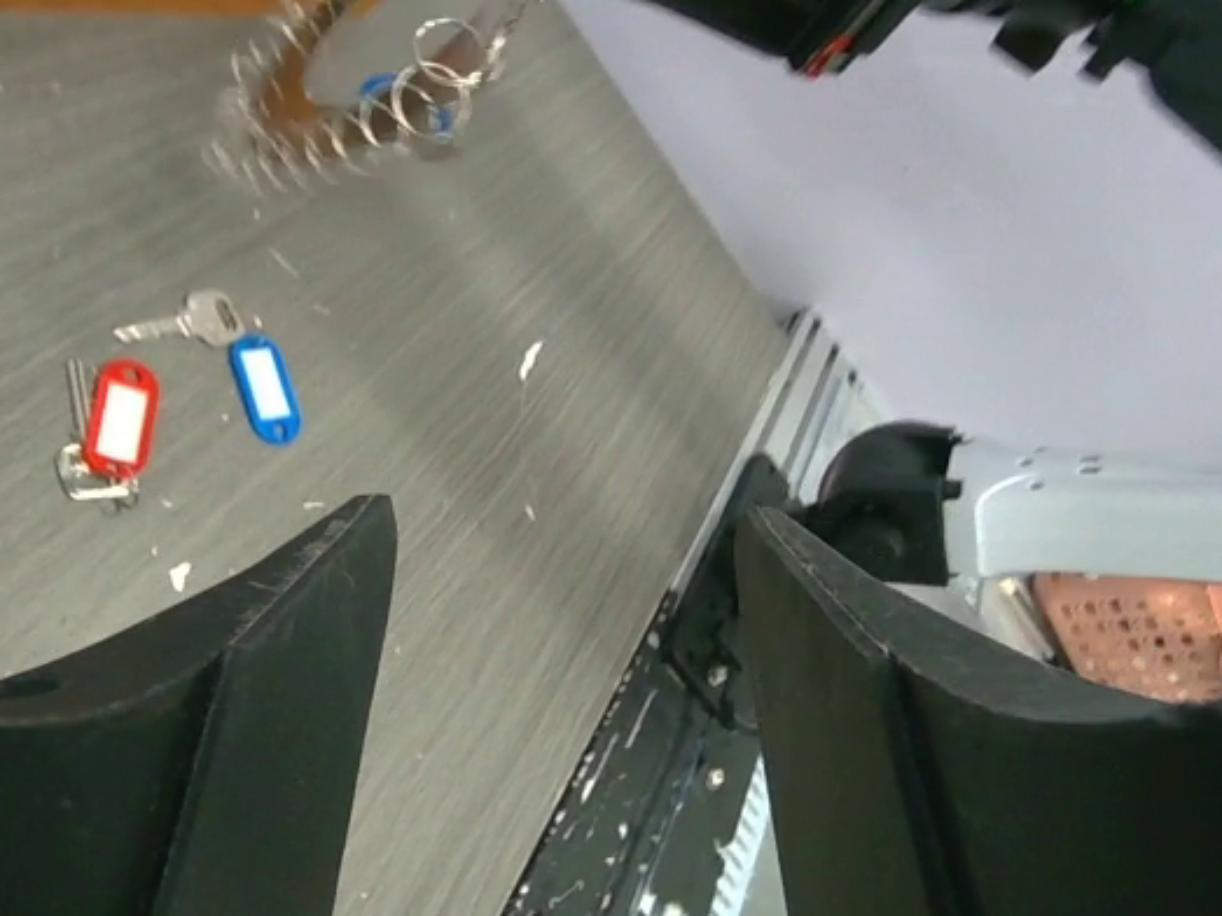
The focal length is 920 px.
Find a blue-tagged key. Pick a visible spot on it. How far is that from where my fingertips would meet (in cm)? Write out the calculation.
Where the fingertips would meet: pixel (561, 517), depth ~ 14.9 cm
Blue-tagged key: pixel (260, 372), depth ~ 38.2 cm
Ahead = object depth - fingertip depth = 38.2 - 14.9 = 23.3 cm
Right of the fingertips ~ -12.9 cm
Down from the fingertips ~ -3.4 cm
Distance = sqrt(ahead**2 + right**2 + down**2) = sqrt(23.3**2 + (-12.9)**2 + (-3.4)**2) = 26.8 cm
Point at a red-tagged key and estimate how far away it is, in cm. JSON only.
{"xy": [125, 398], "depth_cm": 33.7}
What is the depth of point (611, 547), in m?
0.51
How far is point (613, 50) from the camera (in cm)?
72.1
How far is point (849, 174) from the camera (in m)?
0.73
